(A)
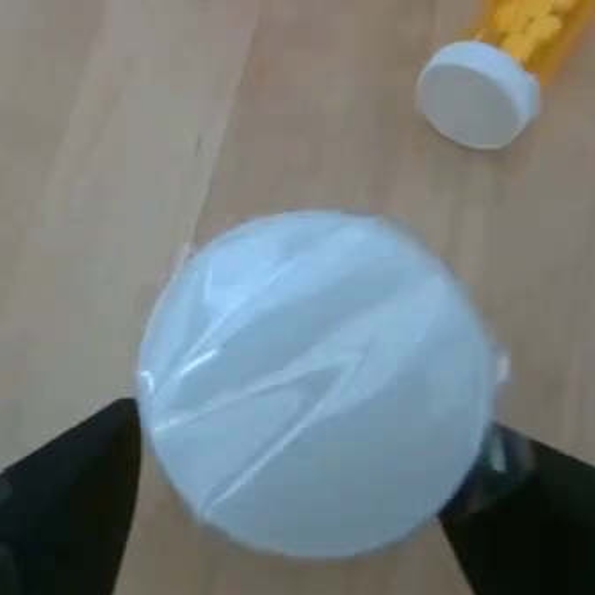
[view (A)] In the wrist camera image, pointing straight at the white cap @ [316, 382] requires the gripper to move up.
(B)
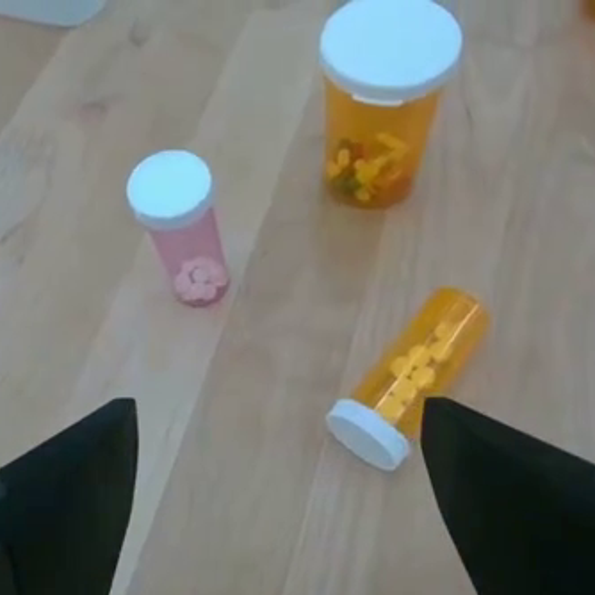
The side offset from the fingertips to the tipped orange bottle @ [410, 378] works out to 5 cm right.
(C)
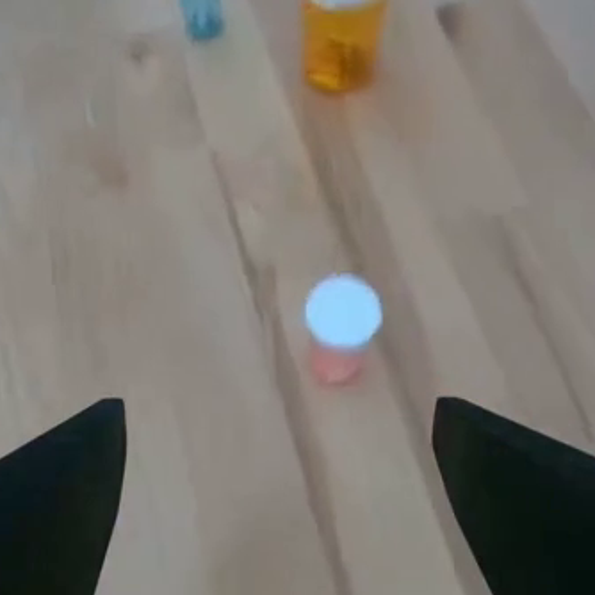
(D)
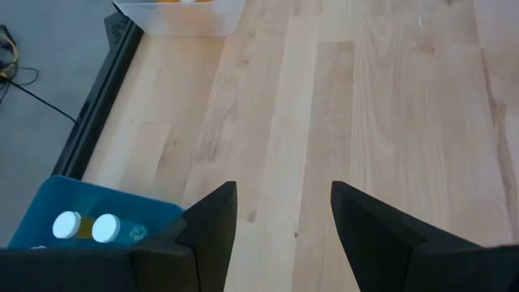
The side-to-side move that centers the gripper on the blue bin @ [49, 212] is 24 cm left.
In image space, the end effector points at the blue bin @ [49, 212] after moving down.
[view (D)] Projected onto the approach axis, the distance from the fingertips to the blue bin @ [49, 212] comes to 15 cm.
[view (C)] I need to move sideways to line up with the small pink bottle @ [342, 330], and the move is 3 cm right.
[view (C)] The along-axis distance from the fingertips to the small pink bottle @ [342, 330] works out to 9 cm.
